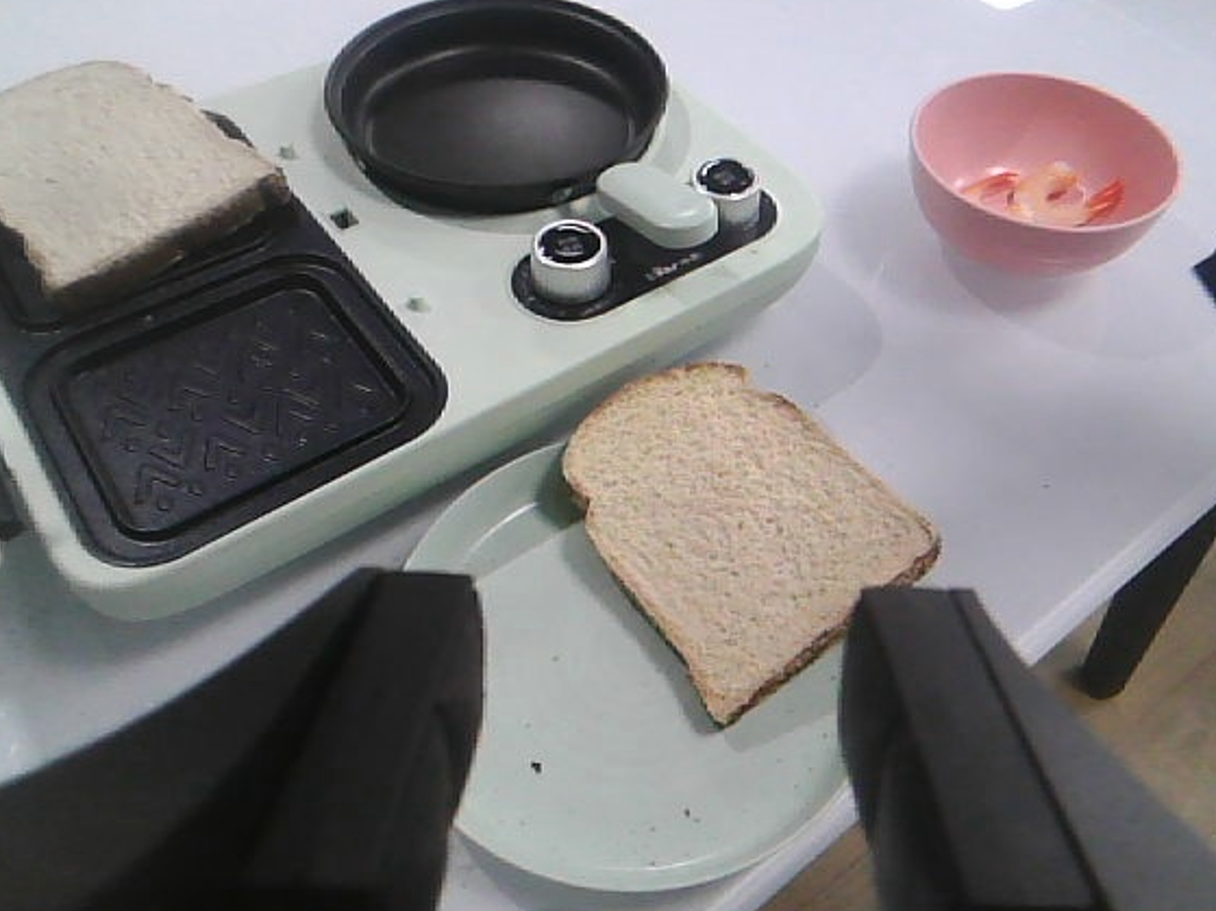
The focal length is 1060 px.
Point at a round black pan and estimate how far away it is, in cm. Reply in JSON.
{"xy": [477, 101], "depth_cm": 55.6}
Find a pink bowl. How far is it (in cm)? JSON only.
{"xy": [1023, 122], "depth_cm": 59.4}
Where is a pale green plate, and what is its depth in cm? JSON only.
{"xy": [608, 781], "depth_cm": 37.6}
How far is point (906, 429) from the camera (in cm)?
49.5
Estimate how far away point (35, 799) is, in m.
0.071
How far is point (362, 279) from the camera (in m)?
0.455
